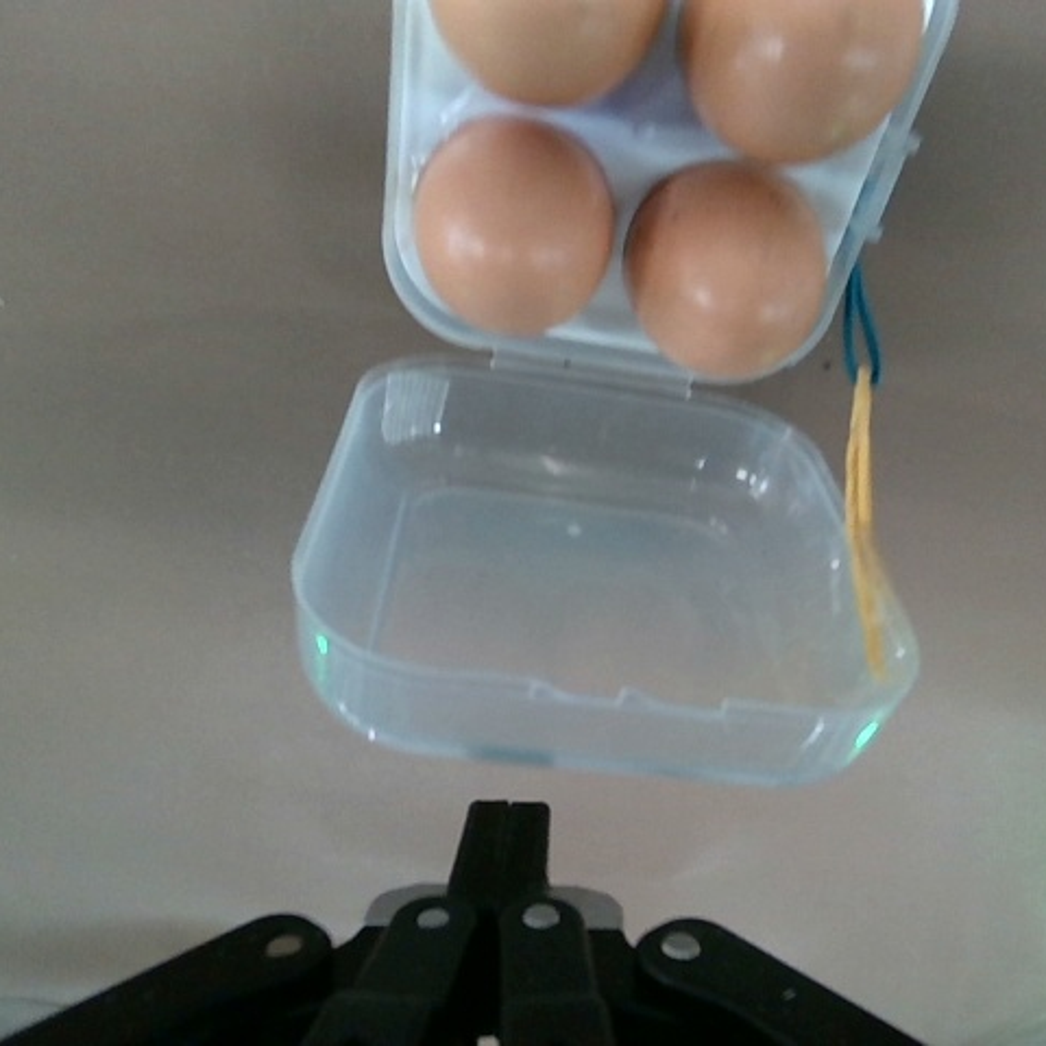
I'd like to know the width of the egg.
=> 4 cm.
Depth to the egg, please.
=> 16 cm.
